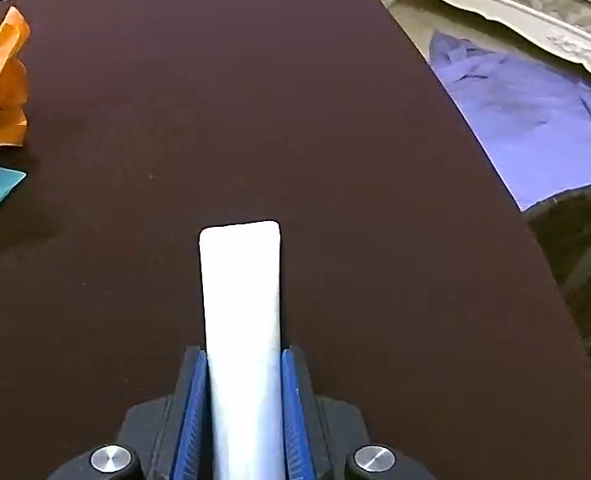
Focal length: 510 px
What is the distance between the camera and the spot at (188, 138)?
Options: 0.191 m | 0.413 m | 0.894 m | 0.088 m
0.191 m
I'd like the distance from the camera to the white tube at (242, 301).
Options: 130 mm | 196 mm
130 mm
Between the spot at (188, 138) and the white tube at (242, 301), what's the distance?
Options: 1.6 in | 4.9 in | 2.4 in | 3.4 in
3.4 in
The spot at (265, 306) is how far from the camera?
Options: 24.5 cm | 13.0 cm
13.0 cm
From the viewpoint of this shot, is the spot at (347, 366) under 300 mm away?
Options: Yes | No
Yes
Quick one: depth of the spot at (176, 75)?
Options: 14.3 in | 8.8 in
8.8 in
